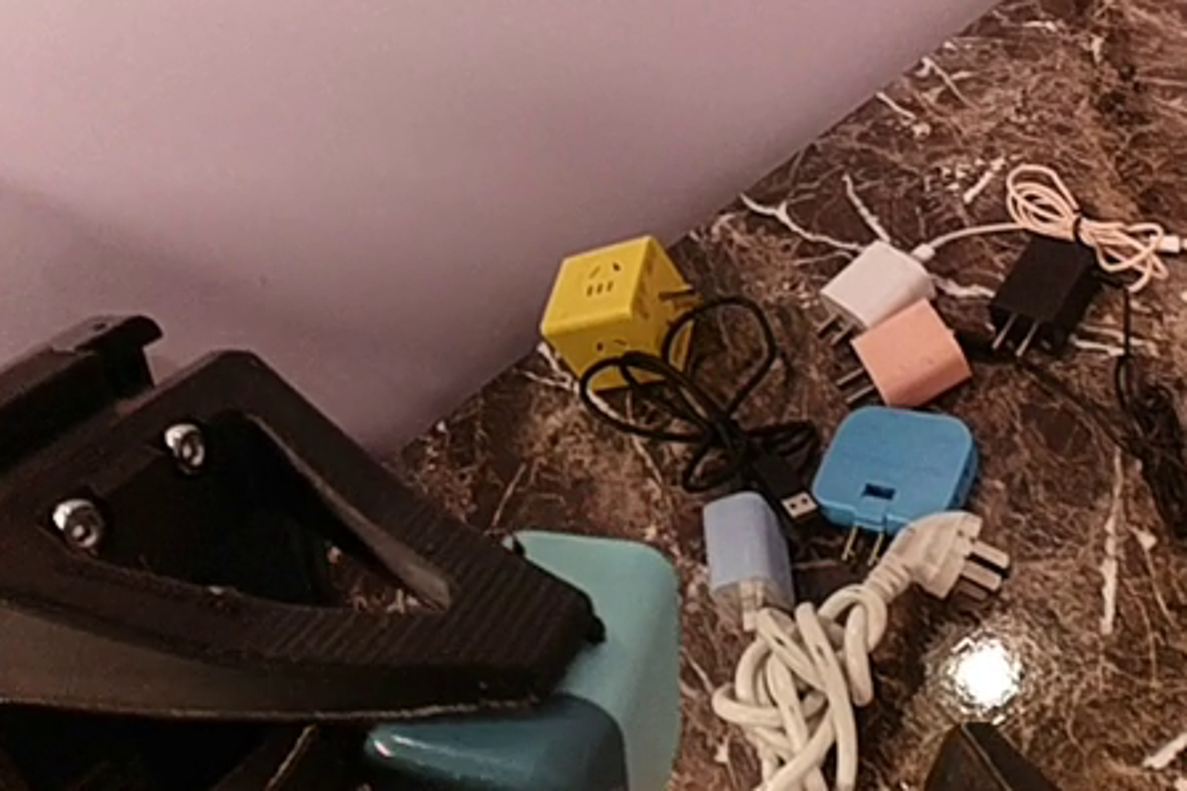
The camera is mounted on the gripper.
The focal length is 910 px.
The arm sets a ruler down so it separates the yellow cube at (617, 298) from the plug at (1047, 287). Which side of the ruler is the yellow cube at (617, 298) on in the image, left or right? left
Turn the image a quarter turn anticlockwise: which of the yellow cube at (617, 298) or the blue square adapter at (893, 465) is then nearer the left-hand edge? the yellow cube
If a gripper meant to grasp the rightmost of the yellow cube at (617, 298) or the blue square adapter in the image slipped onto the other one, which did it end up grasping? the yellow cube
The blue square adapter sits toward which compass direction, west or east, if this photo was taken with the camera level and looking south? west
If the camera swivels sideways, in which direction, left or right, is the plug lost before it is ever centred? left
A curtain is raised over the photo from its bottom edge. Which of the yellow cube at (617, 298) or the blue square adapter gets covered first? the blue square adapter
